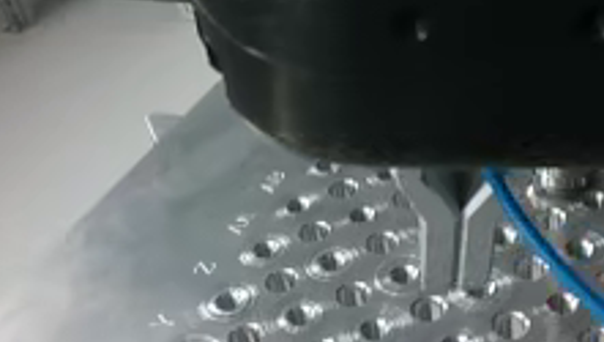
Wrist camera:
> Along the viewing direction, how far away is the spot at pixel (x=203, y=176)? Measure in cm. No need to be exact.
About 26 centimeters.
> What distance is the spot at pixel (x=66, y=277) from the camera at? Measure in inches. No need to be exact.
About 9 inches.
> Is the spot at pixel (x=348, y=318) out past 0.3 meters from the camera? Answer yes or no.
No.
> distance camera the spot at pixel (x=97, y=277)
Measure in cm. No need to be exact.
About 23 centimeters.
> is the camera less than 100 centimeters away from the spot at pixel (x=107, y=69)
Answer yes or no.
No.
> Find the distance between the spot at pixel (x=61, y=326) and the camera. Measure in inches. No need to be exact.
About 9 inches.
